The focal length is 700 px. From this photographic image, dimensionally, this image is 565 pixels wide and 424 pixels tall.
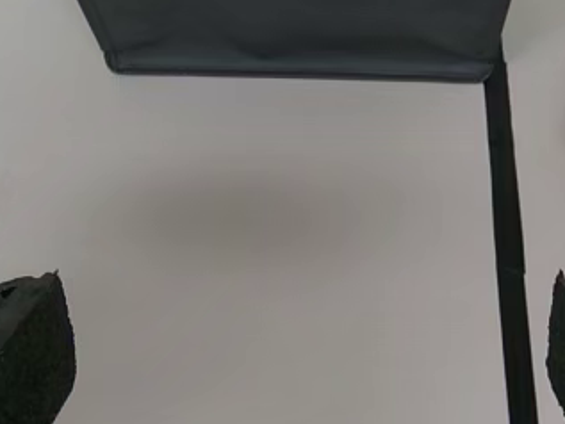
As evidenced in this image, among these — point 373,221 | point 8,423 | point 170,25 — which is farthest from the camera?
point 170,25

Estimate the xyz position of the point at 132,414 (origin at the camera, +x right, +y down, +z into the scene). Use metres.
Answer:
(-0.091, 0.124, 0.436)

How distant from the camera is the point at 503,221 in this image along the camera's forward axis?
475mm

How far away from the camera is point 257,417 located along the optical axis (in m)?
0.428

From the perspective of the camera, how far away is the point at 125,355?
45.4 cm

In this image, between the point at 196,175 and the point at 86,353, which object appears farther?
the point at 196,175

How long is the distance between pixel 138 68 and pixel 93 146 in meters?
0.071

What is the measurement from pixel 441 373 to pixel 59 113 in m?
0.338

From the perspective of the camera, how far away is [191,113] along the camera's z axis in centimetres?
53.6

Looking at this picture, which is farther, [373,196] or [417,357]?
[373,196]

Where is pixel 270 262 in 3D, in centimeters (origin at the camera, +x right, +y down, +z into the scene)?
(-0.8, 3.4, 47.5)

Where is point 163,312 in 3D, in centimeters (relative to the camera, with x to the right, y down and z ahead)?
(-7.7, 6.6, 46.6)

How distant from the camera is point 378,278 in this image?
0.463 m

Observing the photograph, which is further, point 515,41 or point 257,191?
point 515,41

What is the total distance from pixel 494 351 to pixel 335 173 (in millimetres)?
167

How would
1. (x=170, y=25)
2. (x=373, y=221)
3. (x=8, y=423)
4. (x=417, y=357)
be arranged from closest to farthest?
(x=8, y=423), (x=417, y=357), (x=373, y=221), (x=170, y=25)

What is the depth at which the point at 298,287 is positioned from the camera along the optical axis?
0.465m

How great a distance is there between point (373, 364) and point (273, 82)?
0.757ft

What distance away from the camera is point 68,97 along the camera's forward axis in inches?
21.73

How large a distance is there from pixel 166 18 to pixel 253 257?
0.589 ft

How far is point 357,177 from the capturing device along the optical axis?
0.500 metres

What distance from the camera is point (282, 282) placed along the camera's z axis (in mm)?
468

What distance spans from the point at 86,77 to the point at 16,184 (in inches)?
3.93
